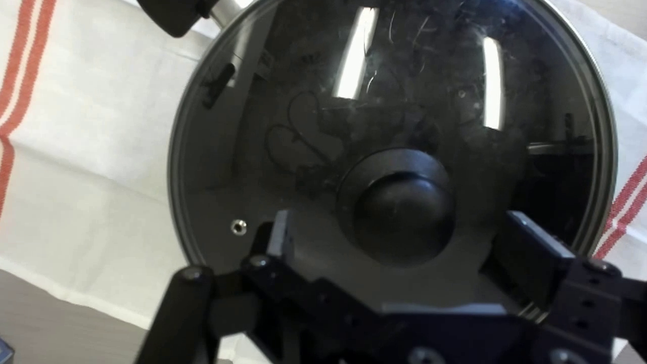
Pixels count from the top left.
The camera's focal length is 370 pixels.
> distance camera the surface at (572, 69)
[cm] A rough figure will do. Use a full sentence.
Measured from the camera, the surface at (572, 69) is 18 centimeters away.
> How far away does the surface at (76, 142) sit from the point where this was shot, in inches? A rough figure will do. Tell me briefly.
The surface at (76, 142) sits 13 inches from the camera.
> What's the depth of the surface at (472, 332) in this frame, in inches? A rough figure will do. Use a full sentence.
The surface at (472, 332) has a depth from the camera of 4 inches.
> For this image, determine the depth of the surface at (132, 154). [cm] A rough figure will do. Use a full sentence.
The distance between the lens and the surface at (132, 154) is 33 centimeters.
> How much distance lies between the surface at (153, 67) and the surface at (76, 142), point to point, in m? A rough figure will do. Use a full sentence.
The segment joining the surface at (153, 67) and the surface at (76, 142) has a length of 0.10 meters.
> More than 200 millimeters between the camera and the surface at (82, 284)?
Yes.
